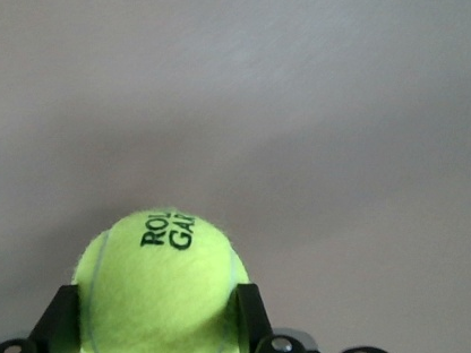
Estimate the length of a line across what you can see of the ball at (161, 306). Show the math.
Real size ≈ 4.8 cm
Edges: (80, 316), (229, 299)
Size in pixels = √((229 − 80)² + (316 − 299)²) = 150 px
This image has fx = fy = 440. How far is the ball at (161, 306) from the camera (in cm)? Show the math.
Distance = focal length × real size / size in pixels = 440 × 4.8 / 150 = 14.1 cm
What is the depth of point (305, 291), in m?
0.259
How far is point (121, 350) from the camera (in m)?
0.133
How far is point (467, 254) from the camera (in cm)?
25.7
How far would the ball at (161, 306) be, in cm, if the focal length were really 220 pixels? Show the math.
Distance = focal length × real size / size in pixels = 220 × 4.8 / 150 = 7.0 cm
